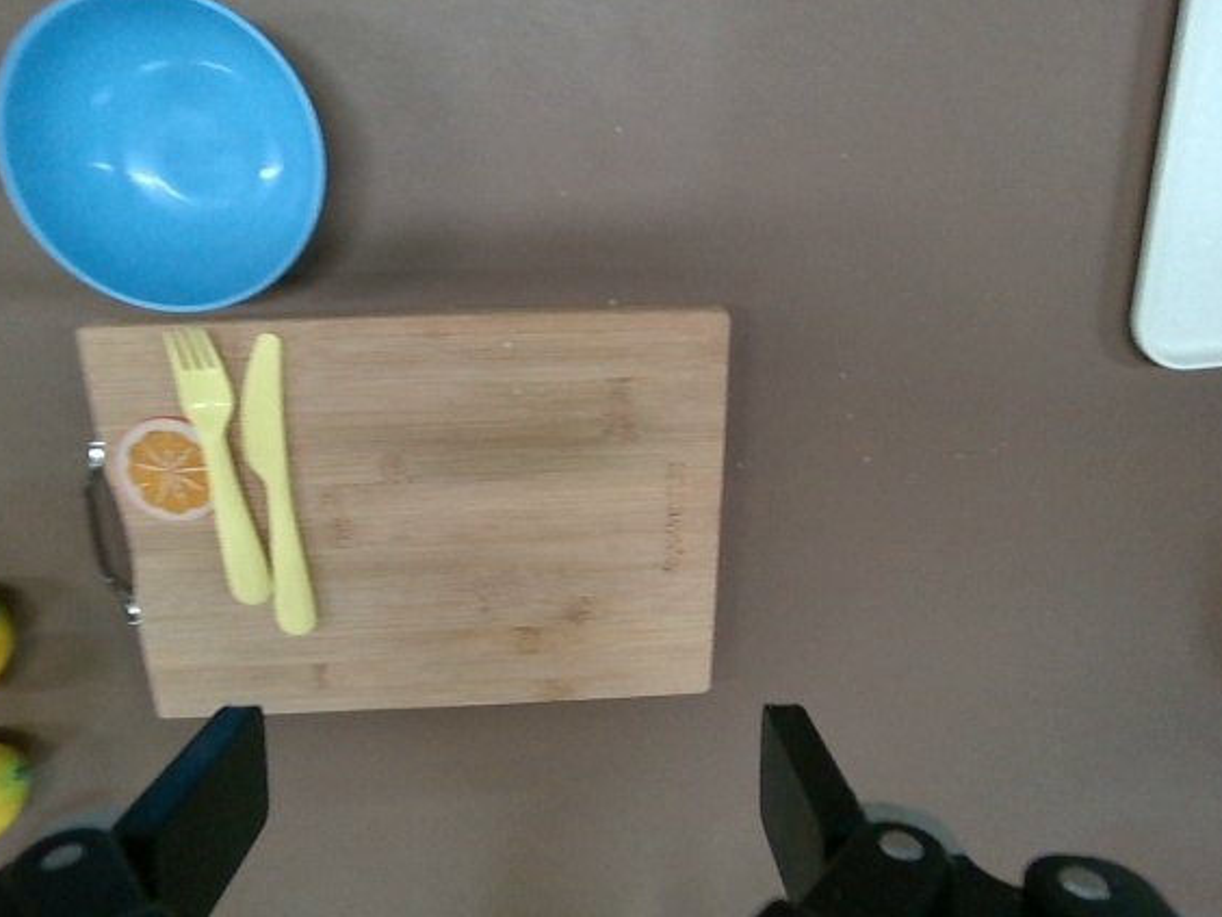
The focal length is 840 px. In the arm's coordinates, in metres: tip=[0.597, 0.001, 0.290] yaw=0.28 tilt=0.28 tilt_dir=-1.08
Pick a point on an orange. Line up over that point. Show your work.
Orange: pixel (163, 482)
Going straight down, the gripper lands at: (512, 330)
Gap right in the picture ≈ -0.187 m
Gap up in the picture ≈ -0.074 m
Picture right, in the arm's axes = (cos(yaw), sin(yaw)) = (cos(0.28), sin(0.28)) = (0.961, 0.276)
Picture up, in the arm's axes = (-sin(yaw), cos(yaw)) = (-0.276, 0.961)
Move = gap right × picture right + gap up × picture up = -0.187 × (0.961, 0.276) + (-0.074) × (-0.276, 0.961) = (-0.159, -0.123) m
Target = tip + move = (0.597, 0.001) + (-0.159, -0.123) = (0.438, -0.122) m
Distance to move = √((-0.159)² + (-0.123)²) = 0.201 m
Already lined up (within 0.02 m)? 0.201 ≥ 0.02, so no
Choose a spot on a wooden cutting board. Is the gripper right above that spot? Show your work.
Wooden cutting board: pixel (505, 473)
Going straight down, the gripper lands at: (512, 330)
Gap right in the picture ≈ -0.006 m
Gap up in the picture ≈ -0.079 m
Picture right, in the arm's axes = (cos(yaw), sin(yaw)) = (cos(0.28), sin(0.28)) = (0.961, 0.276)
Picture up, in the arm's axes = (-sin(yaw), cos(yaw)) = (-0.276, 0.961)
Move = gap right × picture right + gap up × picture up = -0.006 × (0.961, 0.276) + (-0.079) × (-0.276, 0.961) = (0.016, -0.078) m
Target = tip + move = (0.597, 0.001) + (0.016, -0.078) = (0.613, -0.077) m
Distance to move = √(0.016² + (-0.078)²) = 0.080 m
Lined up (within 0.02 m)? 0.080 ≥ 0.02, so no
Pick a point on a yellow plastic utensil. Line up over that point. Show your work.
Yellow plastic utensil: pixel (198, 369)
Going straight down, the gripper lands at: (512, 330)
Gap right in the picture ≈ -0.158 m
Gap up in the picture ≈ -0.013 m
Picture right, in the arm's axes = (cos(yaw), sin(yaw)) = (cos(0.28), sin(0.28)) = (0.961, 0.276)
Picture up, in the arm's axes = (-sin(yaw), cos(yaw)) = (-0.276, 0.961)
Move = gap right × picture right + gap up × picture up = -0.158 × (0.961, 0.276) + (-0.013) × (-0.276, 0.961) = (-0.148, -0.056) m
Target = tip + move = (0.597, 0.001) + (-0.148, -0.056) = (0.449, -0.055) m
Distance to move = √((-0.148)² + (-0.056)²) = 0.158 m
Already lined up (within 0.02 m)? 0.158 ≥ 0.02, so no
